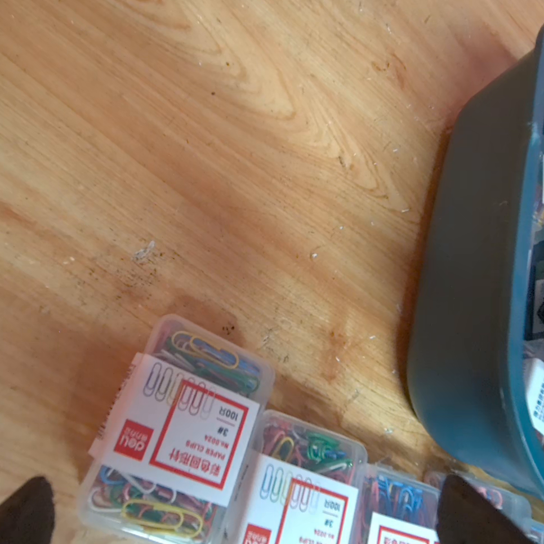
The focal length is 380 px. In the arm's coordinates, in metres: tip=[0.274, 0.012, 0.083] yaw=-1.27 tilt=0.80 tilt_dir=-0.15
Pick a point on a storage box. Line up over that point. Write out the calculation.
Storage box: at (469, 305)
Where the gripper would land: (196, 463)
Error right in the picture ≈ 0.118 m
Error up in the picture ≈ 0.056 m
Picture right, in the arm's axes = (cos(yaw), sin(yaw)) = (cos(-1.27), sin(-1.27)) = (0.296, -0.955)
Picture up, in the arm's axes = (-sin(yaw), cos(yaw)) = (0.955, 0.296)
Move = error right × picture right + error up × picture up = 0.118 × (0.296, -0.955) + 0.056 × (0.955, 0.296) = (0.088, -0.096) m
Target = tip + move = (0.274, 0.012) + (0.088, -0.096) = (0.362, -0.084) m
Distance to move = √(0.088² + (-0.096)²) = 0.130 m
Lined up before the move (within 0.02 m)? 0.130 ≥ 0.02, so no
